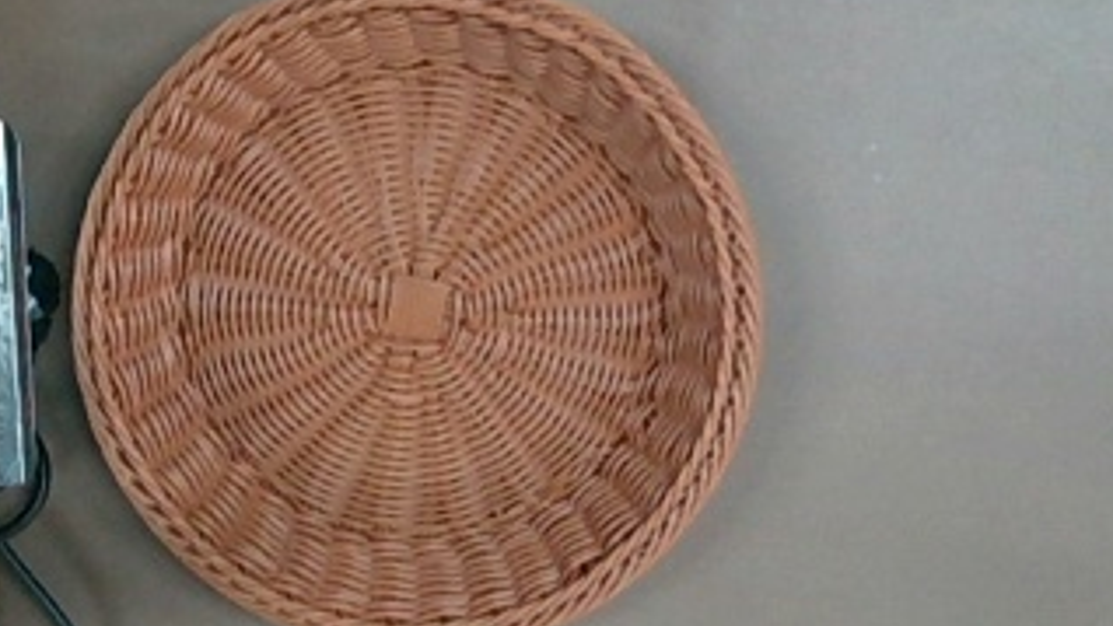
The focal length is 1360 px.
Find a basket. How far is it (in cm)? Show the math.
Position in the image: (418, 257)
Endpoints: (75, 311), (761, 311)
Span in pixels = 761 - 75 = 686 px
Actual span ~ 28.9 cm
Depth = focal length * actual span / span in pixels = 1360 * 28.9 / 686 = 57.3 cm
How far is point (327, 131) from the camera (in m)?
0.60
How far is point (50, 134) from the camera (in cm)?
62.3
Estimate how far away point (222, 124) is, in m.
0.59
